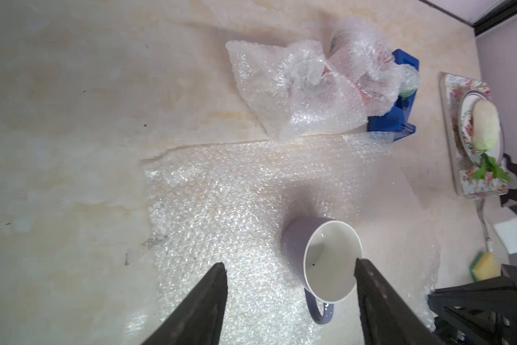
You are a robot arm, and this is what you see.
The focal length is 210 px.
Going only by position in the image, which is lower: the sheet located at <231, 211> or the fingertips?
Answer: the fingertips
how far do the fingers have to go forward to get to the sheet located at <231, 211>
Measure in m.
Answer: 0.168
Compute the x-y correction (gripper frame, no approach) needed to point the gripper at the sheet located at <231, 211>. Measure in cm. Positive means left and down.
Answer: [+7.9, +10.4]
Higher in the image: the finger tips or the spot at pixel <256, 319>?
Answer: the finger tips
